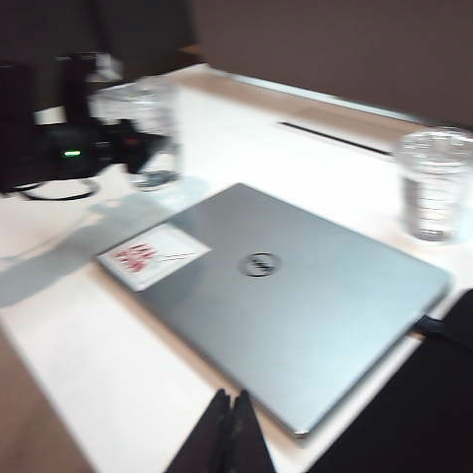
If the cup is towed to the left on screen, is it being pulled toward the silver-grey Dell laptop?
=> yes
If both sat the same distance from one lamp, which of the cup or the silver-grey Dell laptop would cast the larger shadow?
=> the silver-grey Dell laptop
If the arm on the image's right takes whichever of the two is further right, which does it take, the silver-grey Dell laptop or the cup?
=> the cup
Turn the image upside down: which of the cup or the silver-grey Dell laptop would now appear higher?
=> the silver-grey Dell laptop
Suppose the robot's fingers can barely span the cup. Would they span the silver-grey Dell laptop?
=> no
